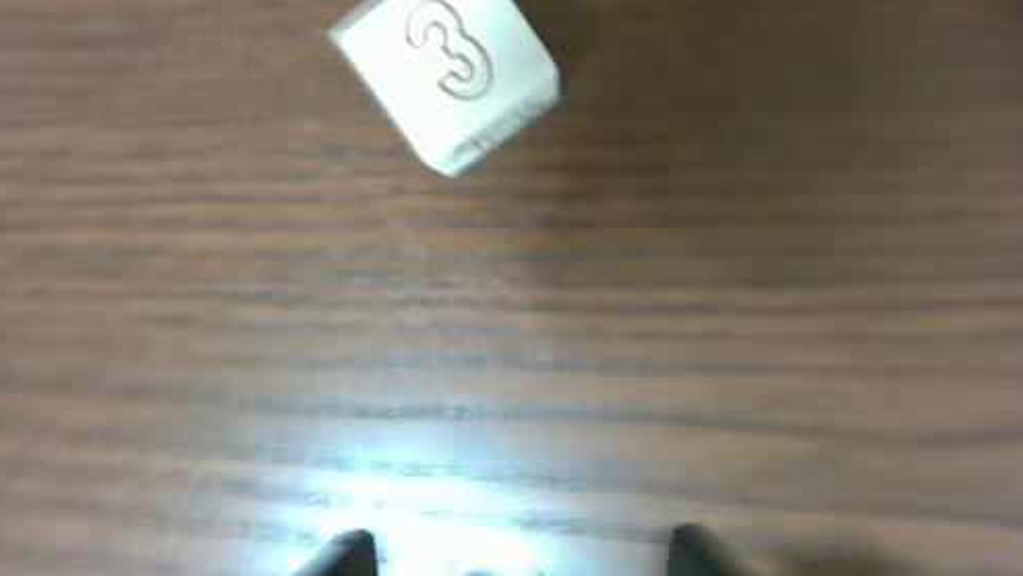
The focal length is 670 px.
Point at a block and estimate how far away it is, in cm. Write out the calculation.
Location: (440, 44)
Endpoints: (384, 106), (517, 8)
Apparent size = sqrt((517 - 384)^2 + (106 - 8)^2) = 165 px
Actual size ≈ 3.0 cm
Distance from the camera = focal length * actual size / apparent size = 670 * 3.0 / 165 = 12.2 cm
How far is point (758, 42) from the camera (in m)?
0.149
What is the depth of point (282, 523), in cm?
17.1
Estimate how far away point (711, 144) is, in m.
0.153
